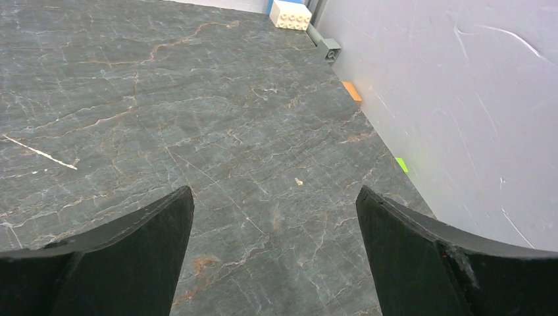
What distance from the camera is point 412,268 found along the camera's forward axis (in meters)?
0.089

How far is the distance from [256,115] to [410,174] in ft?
0.775

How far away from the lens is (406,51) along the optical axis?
0.392 meters

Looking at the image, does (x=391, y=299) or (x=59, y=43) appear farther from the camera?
(x=59, y=43)

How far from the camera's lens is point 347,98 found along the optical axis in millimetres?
424

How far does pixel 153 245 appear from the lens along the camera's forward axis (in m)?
0.101

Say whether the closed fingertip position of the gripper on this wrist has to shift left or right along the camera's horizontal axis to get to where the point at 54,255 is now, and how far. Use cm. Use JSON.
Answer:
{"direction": "left", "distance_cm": 4.4}

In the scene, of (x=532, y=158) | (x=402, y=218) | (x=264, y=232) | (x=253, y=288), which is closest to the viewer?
(x=402, y=218)

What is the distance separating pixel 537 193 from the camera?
10.65 inches

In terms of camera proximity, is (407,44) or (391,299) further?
(407,44)

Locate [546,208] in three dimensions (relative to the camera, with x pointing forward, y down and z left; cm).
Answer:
(26.5, 4.6, -25.2)

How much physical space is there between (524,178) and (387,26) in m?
0.267

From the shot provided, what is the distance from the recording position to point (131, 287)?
0.283 feet

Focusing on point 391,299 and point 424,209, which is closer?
point 391,299

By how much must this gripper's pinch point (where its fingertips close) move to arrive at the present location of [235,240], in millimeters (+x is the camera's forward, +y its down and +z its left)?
(85, 51, 33)

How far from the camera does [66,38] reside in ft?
1.097

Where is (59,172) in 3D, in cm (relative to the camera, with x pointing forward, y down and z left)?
(23.0, 1.1, 17.8)

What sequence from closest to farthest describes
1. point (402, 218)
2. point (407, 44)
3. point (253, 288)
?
point (402, 218) → point (253, 288) → point (407, 44)

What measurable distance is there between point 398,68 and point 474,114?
129mm

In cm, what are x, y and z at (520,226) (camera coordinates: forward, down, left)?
(28.6, 6.9, -24.6)

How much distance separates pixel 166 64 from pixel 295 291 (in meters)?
0.300

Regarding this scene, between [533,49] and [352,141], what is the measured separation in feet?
0.630

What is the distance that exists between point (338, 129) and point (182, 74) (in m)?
0.208

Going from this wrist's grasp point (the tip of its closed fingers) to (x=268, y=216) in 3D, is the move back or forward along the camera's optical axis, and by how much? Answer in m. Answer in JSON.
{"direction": "forward", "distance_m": 0.109}

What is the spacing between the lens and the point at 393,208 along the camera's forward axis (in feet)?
0.353

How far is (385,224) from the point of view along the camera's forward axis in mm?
110

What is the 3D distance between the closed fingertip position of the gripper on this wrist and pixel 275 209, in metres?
0.119
